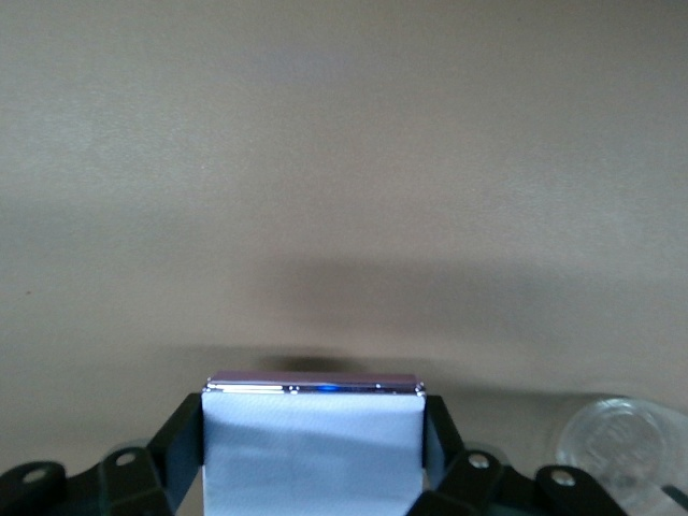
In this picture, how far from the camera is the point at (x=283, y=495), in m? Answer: Around 0.14 m
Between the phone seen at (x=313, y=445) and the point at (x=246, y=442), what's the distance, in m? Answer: Around 0.02 m
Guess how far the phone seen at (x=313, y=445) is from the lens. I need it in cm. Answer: Around 14 cm
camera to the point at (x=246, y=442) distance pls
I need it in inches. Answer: Around 5 in
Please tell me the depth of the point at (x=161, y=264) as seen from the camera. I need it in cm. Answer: Around 18 cm
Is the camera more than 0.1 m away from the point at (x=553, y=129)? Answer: Yep
